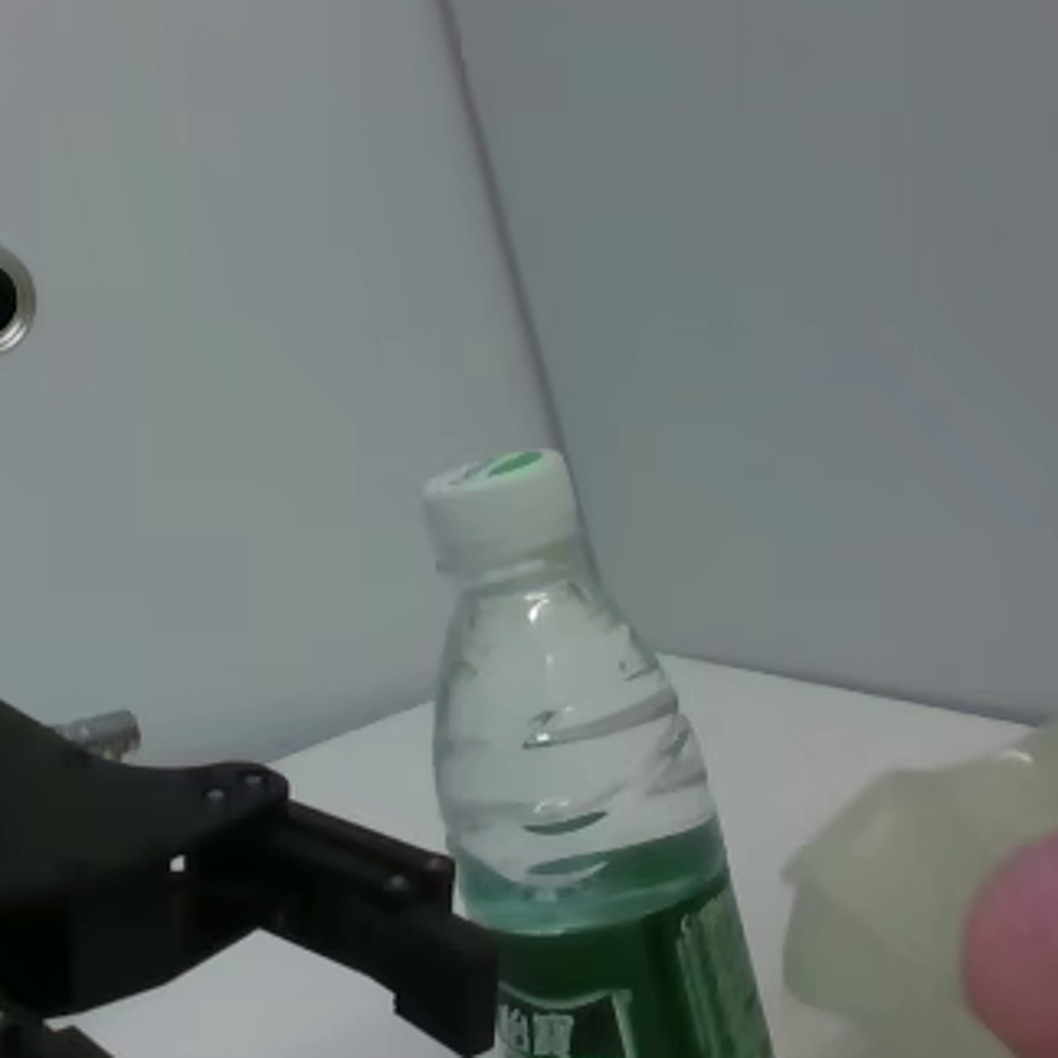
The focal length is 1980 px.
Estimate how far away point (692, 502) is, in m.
0.843
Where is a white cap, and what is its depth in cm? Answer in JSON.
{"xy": [496, 512], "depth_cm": 41.8}
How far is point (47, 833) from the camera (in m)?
0.344
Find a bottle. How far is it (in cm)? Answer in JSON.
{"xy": [568, 758], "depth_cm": 41.7}
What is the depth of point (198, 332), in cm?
88.3
